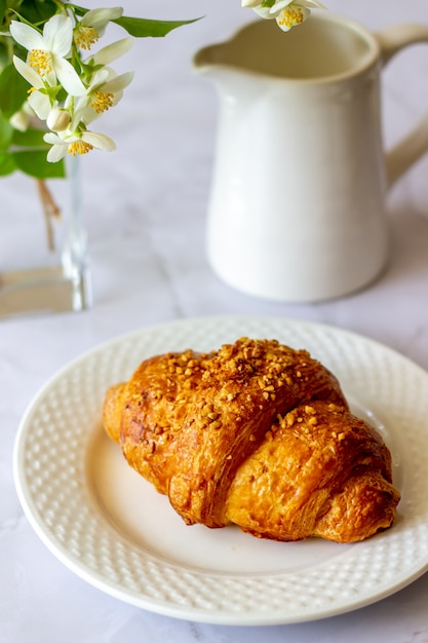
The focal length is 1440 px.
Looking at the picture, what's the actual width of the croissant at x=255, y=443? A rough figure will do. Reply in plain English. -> From the image, the width of the croissant at x=255, y=443 is estimated at 88 mm.
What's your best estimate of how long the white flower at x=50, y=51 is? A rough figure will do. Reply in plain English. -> At its longest, the white flower at x=50, y=51 measures roughly 42 mm.
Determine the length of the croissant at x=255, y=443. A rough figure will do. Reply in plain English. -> The longest side of the croissant at x=255, y=443 is approximately 143 mm.
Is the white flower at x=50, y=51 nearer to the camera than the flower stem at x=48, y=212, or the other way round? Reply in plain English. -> Between the white flower at x=50, y=51 and the flower stem at x=48, y=212, the nearer to the camera turns out to be the white flower.
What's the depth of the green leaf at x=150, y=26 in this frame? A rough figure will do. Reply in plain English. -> Judging by eye, the green leaf at x=150, y=26 is 656 mm from the camera.
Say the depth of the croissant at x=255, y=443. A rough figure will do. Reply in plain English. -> The camera is separated from the croissant at x=255, y=443 by 665 mm.
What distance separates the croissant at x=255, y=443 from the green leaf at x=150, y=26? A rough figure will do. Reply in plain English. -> Going straight from the croissant at x=255, y=443 to the green leaf at x=150, y=26 covers 197 mm.
